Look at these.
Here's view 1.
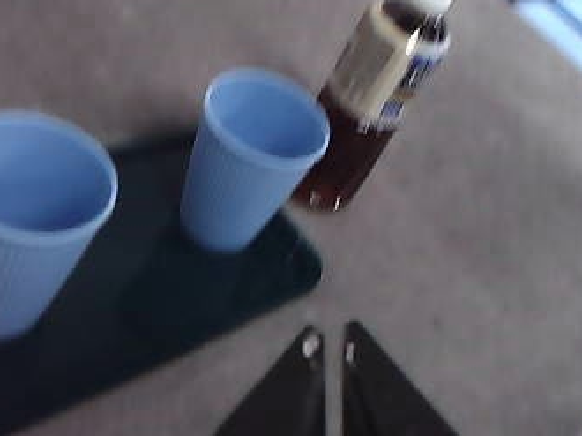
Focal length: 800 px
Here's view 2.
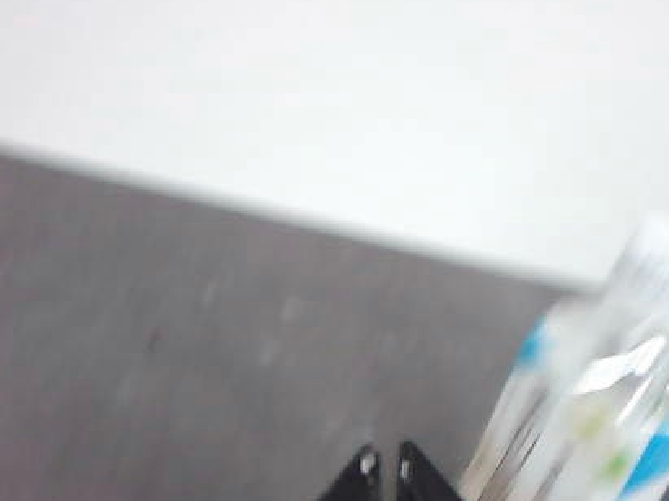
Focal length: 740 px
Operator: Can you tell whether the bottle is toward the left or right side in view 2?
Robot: right
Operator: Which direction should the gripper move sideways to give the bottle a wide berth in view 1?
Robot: left
